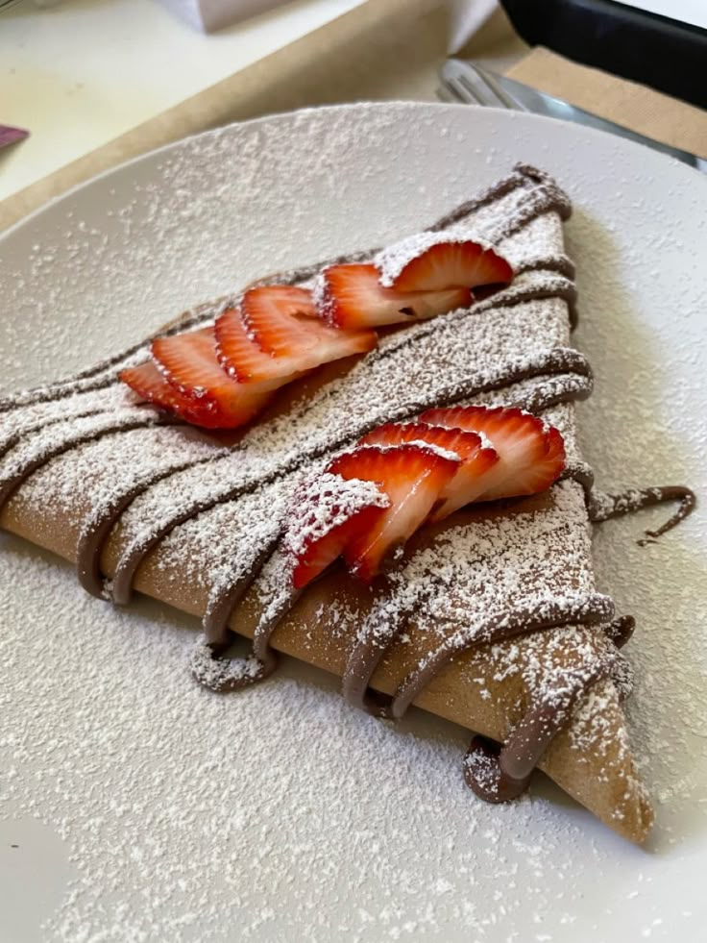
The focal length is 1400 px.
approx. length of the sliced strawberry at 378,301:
4 cm.
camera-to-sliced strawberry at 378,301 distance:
35 cm.
